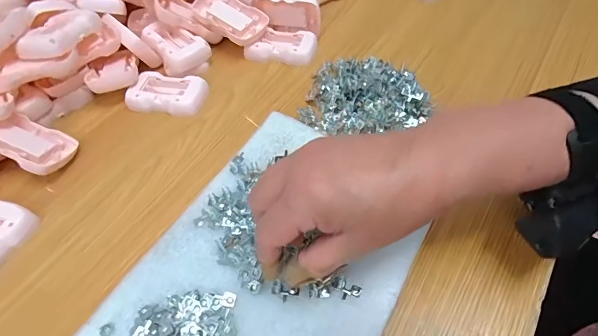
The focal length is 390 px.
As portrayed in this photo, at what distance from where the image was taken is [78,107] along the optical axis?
1.479 ft

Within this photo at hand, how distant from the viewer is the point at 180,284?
0.984 ft

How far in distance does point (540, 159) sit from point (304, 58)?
0.997ft

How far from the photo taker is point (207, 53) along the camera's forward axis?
47.4 cm

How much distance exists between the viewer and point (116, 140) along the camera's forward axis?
0.41 m

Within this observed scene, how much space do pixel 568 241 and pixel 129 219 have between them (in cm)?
34.7

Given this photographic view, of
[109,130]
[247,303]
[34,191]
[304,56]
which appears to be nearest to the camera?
[247,303]

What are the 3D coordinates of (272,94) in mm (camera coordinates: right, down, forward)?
(-30, -85, 449)

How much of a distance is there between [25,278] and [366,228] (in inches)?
11.66

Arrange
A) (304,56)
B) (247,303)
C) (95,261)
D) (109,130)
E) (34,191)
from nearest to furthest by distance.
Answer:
(247,303) → (95,261) → (34,191) → (109,130) → (304,56)

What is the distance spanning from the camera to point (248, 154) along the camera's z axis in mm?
377

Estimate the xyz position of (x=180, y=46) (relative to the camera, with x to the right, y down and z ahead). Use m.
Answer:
(-0.146, -0.151, 0.482)

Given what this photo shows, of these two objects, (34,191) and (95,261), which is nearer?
(95,261)

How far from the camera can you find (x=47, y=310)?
31.7 centimetres

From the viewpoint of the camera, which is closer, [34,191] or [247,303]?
[247,303]

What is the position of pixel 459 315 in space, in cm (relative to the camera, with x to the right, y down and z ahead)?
(11.6, 10.7, 28.3)

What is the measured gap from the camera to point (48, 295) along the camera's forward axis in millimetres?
325

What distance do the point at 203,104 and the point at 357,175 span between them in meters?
0.26

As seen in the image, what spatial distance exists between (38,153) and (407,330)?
0.36m

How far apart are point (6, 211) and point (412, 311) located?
0.35m

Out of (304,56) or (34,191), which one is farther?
(304,56)

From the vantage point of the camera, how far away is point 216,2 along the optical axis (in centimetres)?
49.3

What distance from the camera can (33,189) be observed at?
1.231 feet
